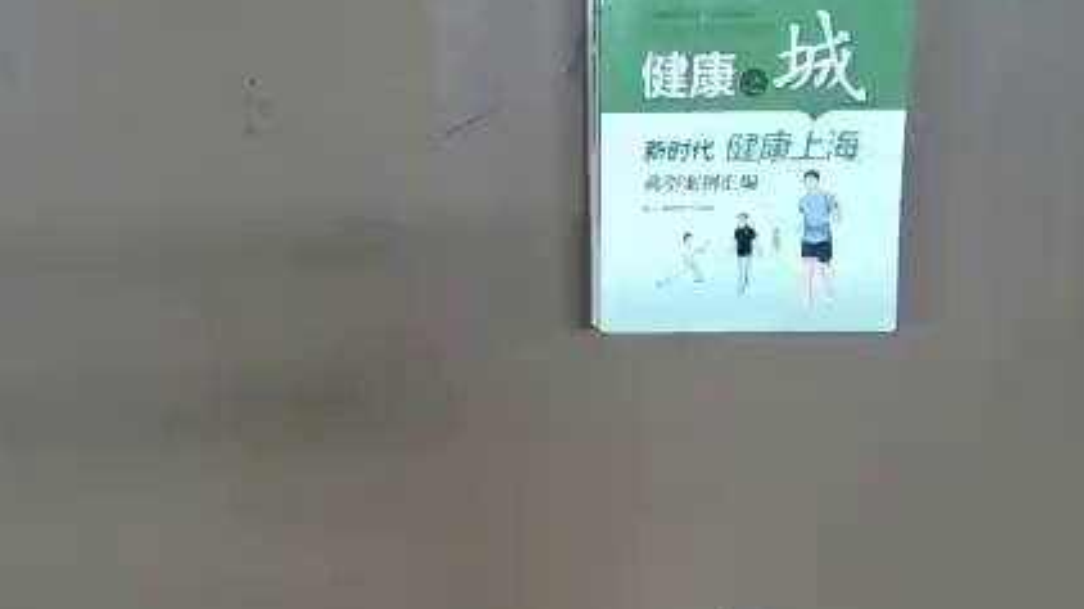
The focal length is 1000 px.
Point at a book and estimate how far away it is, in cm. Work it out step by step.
Location: (748, 44)
Opposite edges: (589, 117), (905, 114)
Span in pixels = √((905 − 589)² + (117 − 114)²) = 316 px
Actual span ≈ 17.8 cm
Depth = focal length × actual span ÷ span in pixels = 1000 × 17.8 ÷ 316 = 56.3 cm
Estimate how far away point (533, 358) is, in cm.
63.2
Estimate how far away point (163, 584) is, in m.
0.668
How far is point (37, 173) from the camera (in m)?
0.615
